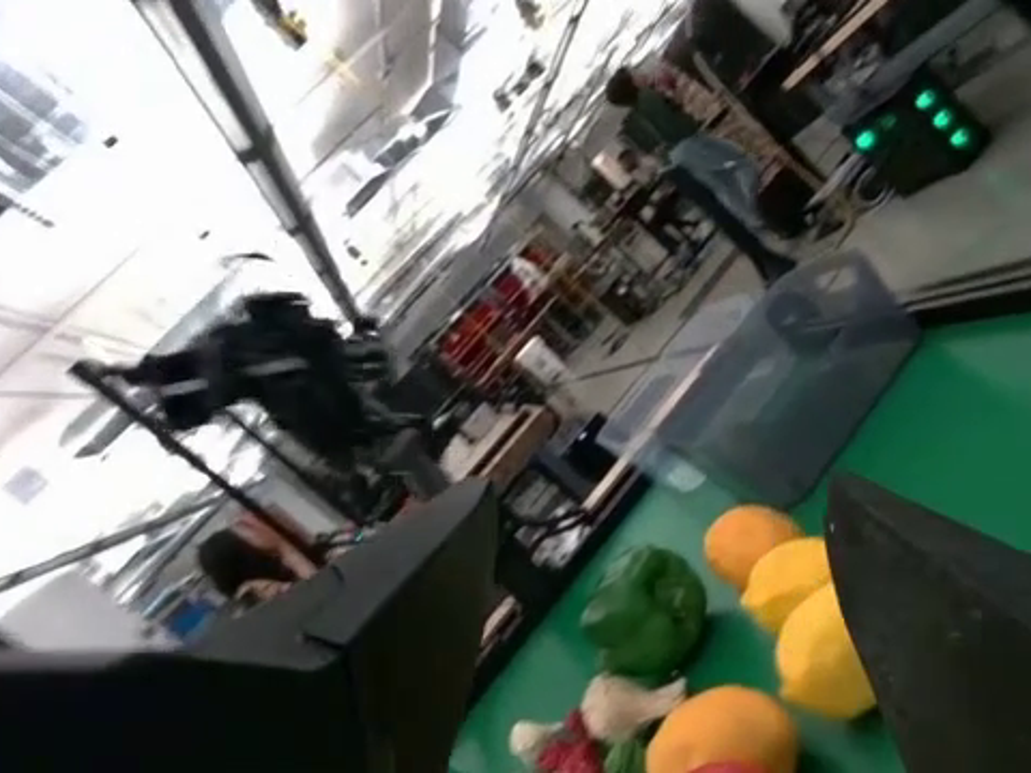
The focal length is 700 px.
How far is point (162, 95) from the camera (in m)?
3.055
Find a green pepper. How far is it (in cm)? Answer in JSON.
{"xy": [649, 600], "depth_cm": 46.7}
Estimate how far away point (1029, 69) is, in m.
3.387
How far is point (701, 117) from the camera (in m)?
3.958
